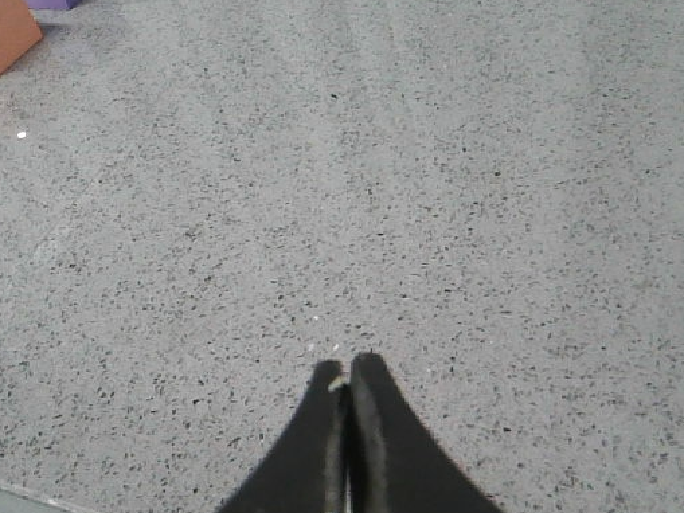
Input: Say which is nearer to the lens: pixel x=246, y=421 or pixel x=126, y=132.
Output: Pixel x=246, y=421.
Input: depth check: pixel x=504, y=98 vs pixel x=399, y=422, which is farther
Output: Pixel x=504, y=98.
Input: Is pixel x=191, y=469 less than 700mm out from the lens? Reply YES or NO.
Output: YES.
